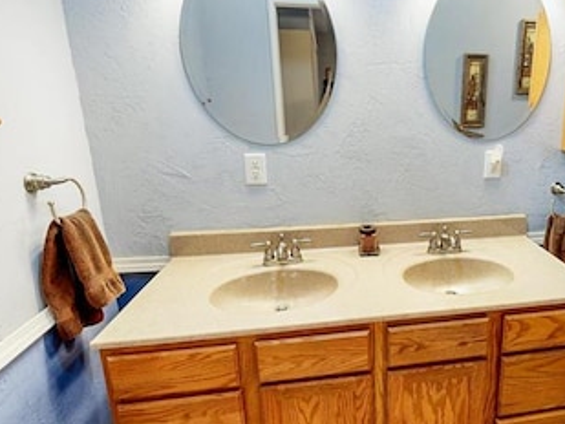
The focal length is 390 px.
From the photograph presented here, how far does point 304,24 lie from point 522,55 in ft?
2.82

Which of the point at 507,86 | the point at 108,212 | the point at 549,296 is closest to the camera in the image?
the point at 549,296

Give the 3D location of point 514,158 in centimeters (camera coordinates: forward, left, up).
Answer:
(141, -98, 22)

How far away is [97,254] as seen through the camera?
4.70 feet

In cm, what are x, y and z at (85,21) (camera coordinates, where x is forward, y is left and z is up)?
(149, 60, 64)

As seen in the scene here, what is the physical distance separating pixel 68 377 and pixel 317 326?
2.83ft

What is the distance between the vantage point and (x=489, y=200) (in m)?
1.47

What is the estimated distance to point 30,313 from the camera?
1.35 meters

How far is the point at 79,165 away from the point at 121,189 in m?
0.15

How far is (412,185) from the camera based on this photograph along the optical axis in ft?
4.91

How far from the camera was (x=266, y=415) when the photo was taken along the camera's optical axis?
122 cm

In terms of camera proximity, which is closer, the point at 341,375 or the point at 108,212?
the point at 341,375

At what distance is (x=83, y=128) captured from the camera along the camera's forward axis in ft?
5.21

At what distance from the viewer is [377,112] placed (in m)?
1.43

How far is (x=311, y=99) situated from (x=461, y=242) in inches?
32.9

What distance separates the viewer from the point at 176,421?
124cm

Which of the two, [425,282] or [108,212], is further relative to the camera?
[108,212]

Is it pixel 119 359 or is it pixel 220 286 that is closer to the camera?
pixel 119 359

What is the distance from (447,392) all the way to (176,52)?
1457mm

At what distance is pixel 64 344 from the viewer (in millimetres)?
1504

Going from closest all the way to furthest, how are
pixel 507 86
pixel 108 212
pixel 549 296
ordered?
pixel 549 296, pixel 507 86, pixel 108 212

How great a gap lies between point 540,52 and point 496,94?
0.24m

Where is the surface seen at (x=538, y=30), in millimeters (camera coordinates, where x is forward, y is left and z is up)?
(1246, -1001, 719)
